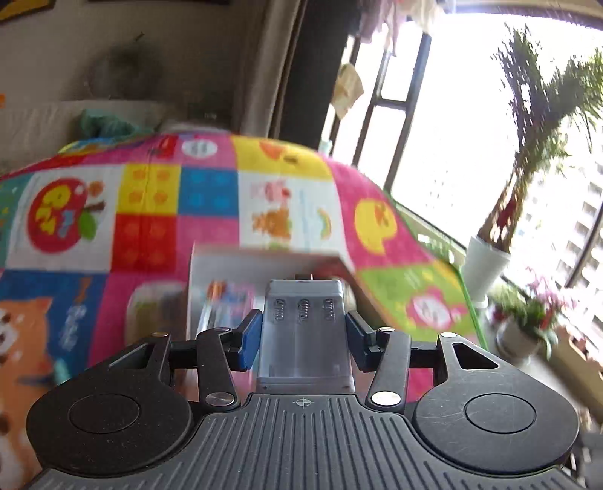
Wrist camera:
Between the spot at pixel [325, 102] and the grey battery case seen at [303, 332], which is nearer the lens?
The grey battery case seen at [303, 332]
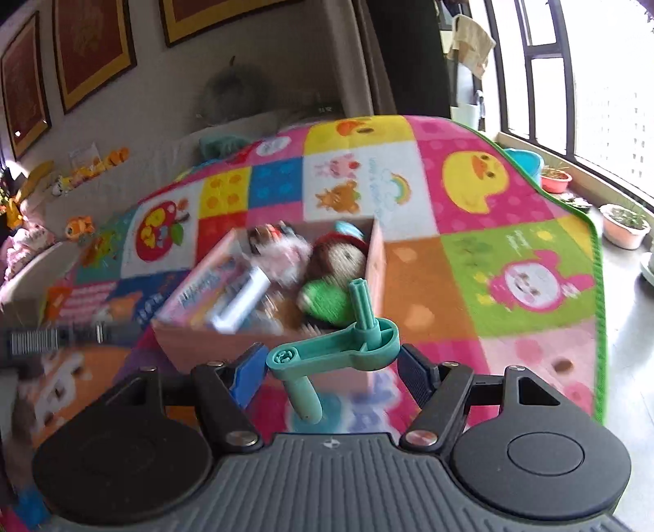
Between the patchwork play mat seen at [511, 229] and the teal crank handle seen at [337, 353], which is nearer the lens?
The teal crank handle
